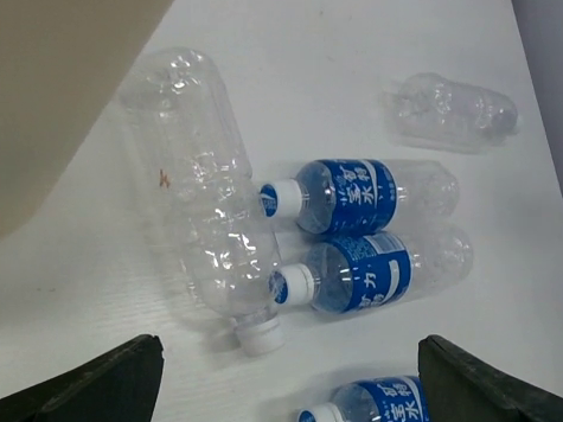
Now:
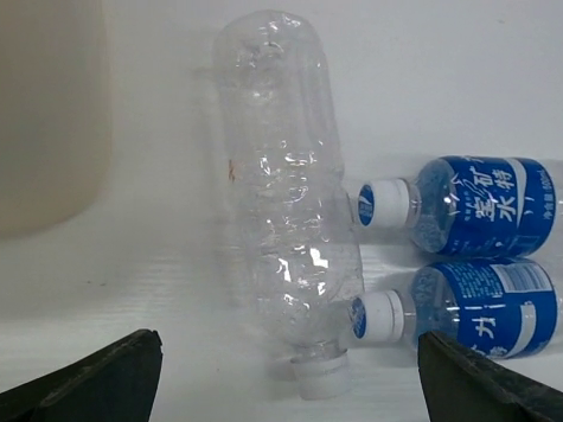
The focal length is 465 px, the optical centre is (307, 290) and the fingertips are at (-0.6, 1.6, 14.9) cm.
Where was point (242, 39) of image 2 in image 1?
[158, 71]
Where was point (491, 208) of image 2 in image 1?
[358, 195]
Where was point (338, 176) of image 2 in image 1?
[249, 178]
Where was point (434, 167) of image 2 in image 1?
[313, 168]
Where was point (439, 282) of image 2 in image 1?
[324, 256]
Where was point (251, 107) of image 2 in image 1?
[177, 126]
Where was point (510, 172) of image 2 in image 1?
[365, 169]
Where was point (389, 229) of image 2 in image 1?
[284, 218]
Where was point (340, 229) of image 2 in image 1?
[261, 218]
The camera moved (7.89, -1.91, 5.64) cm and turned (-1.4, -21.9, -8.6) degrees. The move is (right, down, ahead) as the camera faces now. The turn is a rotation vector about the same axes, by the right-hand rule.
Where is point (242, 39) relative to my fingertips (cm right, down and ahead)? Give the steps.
Same point in image 1: (158, 71)
Lens distortion: small
Without the rotation = (158, 71) rotated by (1.4, 21.9, 8.6) degrees = (373, 58)
Parallax in x = 373 - 242 = 131 px
Pixels from centre = 373 - 307 = 66 px
Depth = (focal length * move right - pixels from centre * move ahead) / parallax = (465 * 7.89 - 66 * 5.64) / 131 = (3668.85 - 372.24) / 131 = 3296.61 / 131 = 25.2 cm
Right of the camera = (x - centre x) * depth / focal length = (242 - 307) * 25.2 / 465 = -3.5 cm
Down from the camera = (y - centre y) * depth / focal length = (39 - 290) * 25.2 / 465 = -13.6 cm
From the fingertips = (right, down, depth) - fingertips = (-3.5, -13.6, 25.2) - (-0.6, 1.6, 14.9) = (-2.9, -15.2, 10.3) cm
Would the fingertips close on that exact spot? no
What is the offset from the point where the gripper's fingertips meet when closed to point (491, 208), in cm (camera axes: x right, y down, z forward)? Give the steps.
Same point in image 1: (358, 195)
Lens distortion: small
Without the rotation = (358, 195) rotated by (1.4, 21.9, 8.6) degrees = (574, 194)
Parallax in x = 574 - 491 = 83 px
Pixels from centre = 574 - 307 = 267 px
Depth = (focal length * move right - pixels from centre * move ahead) / parallax = (465 * 7.89 - 267 * 5.64) / 83 = (3668.85 - 1505.88) / 83 = 2162.97 / 83 = 26.1 cm
Right of the camera = (x - centre x) * depth / focal length = (491 - 307) * 26.1 / 465 = 10.3 cm
Down from the camera = (y - centre y) * depth / focal length = (208 - 290) * 26.1 / 465 = -4.6 cm
From the fingertips = (right, down, depth) - fingertips = (10.3, -4.6, 26.1) - (-0.6, 1.6, 14.9) = (10.9, -6.2, 11.2) cm
Would the fingertips close on that exact spot? no
